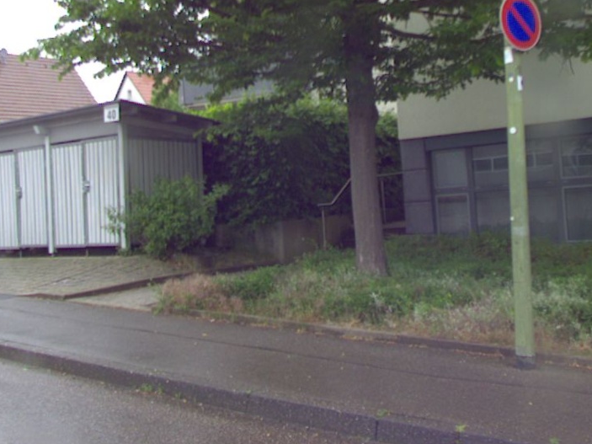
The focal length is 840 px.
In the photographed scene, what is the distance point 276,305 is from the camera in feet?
27.2

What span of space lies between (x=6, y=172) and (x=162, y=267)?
4.11 metres

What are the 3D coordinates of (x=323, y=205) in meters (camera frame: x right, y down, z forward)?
(0.45, -0.29, 14.46)

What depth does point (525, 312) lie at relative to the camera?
20.5 ft

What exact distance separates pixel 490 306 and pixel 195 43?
171 inches

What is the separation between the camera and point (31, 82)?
55697mm

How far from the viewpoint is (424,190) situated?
44.2 feet

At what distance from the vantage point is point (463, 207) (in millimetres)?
13559

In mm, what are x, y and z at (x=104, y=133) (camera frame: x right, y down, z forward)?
(-2944, -1318, 12694)

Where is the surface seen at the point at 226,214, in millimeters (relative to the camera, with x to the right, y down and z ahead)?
(-1191, -122, 14191)

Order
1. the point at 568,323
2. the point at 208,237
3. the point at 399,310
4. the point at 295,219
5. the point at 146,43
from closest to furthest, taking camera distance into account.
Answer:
the point at 568,323
the point at 399,310
the point at 146,43
the point at 208,237
the point at 295,219

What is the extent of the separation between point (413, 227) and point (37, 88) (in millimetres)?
47487

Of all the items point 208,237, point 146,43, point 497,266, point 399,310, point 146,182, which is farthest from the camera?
point 146,182

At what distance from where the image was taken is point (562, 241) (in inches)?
496

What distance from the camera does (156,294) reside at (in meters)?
10.2

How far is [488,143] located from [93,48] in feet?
20.4

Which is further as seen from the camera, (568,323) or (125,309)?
(125,309)

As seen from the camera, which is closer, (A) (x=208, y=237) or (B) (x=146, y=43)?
(B) (x=146, y=43)

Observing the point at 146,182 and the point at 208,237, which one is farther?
the point at 146,182

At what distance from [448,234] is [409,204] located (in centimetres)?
81

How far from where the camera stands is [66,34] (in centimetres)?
1037

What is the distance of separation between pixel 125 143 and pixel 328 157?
3.81 meters

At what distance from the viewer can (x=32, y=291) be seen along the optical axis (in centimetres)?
1089
